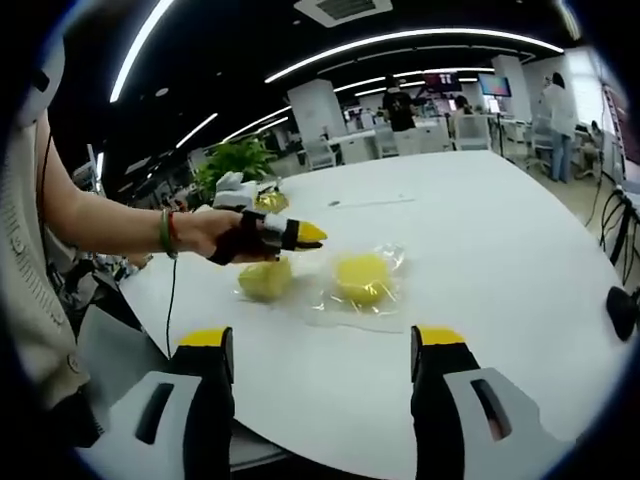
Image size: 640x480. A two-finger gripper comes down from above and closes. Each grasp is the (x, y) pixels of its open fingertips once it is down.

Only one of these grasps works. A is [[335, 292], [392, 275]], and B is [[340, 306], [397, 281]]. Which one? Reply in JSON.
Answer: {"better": "A", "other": "slips"}

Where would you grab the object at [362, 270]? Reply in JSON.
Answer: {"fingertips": [[334, 290], [388, 269]]}

